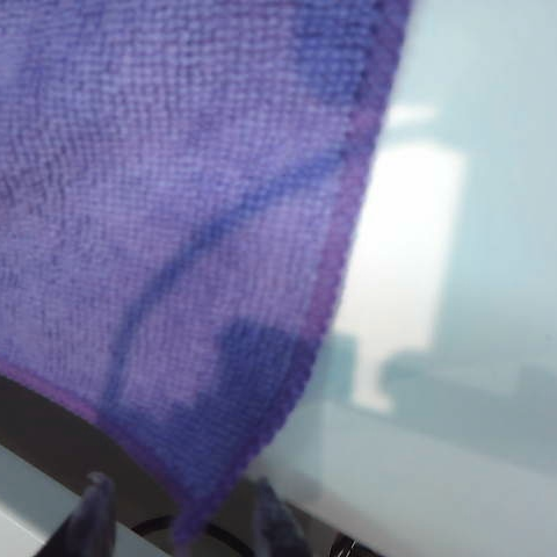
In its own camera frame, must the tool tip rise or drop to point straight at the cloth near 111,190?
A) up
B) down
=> A
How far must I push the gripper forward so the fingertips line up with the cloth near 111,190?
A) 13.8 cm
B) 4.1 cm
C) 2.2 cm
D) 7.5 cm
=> B
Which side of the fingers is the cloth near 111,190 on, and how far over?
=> 1.8 cm left.
